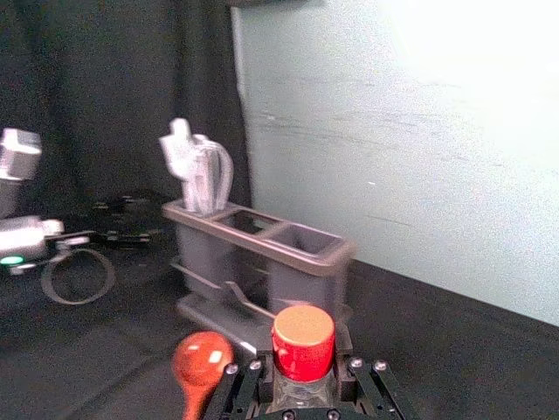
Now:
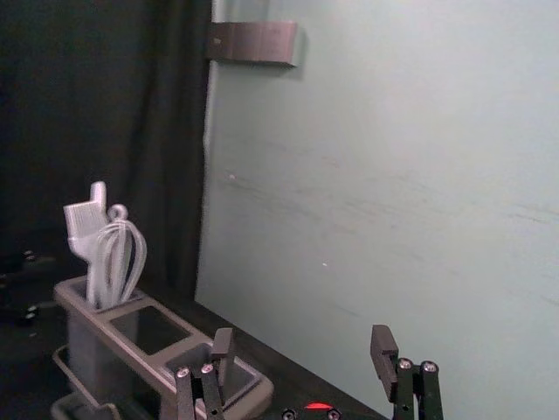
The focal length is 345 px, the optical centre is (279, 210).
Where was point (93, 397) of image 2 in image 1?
[212, 282]
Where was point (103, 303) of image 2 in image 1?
[203, 211]
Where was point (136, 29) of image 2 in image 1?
out of view
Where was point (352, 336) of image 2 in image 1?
[406, 244]
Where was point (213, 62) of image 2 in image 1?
[233, 8]
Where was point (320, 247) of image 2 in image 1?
[364, 167]
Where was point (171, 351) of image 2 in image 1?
[269, 231]
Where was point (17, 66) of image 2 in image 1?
[68, 47]
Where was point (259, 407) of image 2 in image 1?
[346, 255]
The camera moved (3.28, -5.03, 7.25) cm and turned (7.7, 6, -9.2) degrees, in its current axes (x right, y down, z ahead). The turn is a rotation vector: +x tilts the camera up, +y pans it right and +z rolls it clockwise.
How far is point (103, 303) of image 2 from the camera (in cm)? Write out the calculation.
In image 1: (203, 211)
Lens distortion: small
Corrected for the turn = (203, 211) rotated by (-7.7, -6, 9.2) degrees = (161, 243)
Disparity in y = 243 - 303 = -60 px
Pixels from centre = 243 - 210 = 33 px
Depth = (focal length * move down - pixels from centre * move ahead) / disparity = (345 * (-5.03) - 33 * 7.25) / (-60) = (-1735.35 - 239.25) / (-60) = -1974.6 / (-60) = 32.9 cm
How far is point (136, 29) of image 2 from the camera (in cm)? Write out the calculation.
In image 1: out of view, so can't triangulate
Estimated depth ≈ 79.9 cm
